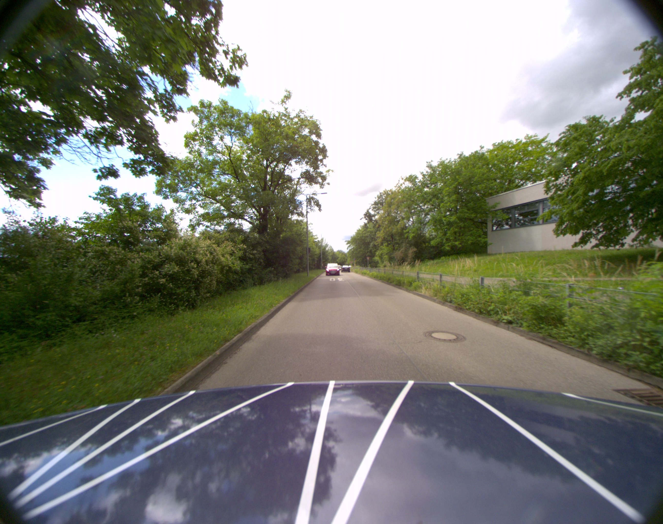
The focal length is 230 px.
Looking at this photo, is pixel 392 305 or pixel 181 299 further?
pixel 392 305

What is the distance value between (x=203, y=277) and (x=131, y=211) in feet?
10.8

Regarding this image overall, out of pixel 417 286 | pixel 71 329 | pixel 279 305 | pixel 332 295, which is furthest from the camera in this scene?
pixel 332 295

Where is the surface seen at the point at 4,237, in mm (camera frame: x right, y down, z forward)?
(-7817, -643, 5553)

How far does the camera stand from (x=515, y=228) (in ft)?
91.9

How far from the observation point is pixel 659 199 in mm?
10469

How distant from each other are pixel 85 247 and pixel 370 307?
31.9 feet

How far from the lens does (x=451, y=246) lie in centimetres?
2898

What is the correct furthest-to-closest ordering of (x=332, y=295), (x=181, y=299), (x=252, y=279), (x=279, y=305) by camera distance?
1. (x=252, y=279)
2. (x=332, y=295)
3. (x=279, y=305)
4. (x=181, y=299)

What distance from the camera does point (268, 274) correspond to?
1524 cm

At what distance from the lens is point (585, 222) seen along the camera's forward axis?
1356 centimetres

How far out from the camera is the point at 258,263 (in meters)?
14.7

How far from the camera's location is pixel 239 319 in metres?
5.91

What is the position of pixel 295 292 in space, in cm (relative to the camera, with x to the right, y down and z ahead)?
(-188, 140, 1188)

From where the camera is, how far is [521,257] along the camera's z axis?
1979 cm

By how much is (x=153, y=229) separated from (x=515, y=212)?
1374 inches

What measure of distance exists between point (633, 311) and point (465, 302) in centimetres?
409

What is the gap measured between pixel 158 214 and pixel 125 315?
421 centimetres

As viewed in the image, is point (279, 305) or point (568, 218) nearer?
point (279, 305)

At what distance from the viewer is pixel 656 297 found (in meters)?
3.11

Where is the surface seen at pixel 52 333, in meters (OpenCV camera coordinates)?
(-4.98, 1.22, 4.13)

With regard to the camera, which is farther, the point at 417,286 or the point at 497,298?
the point at 417,286

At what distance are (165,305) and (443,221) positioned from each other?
32357mm
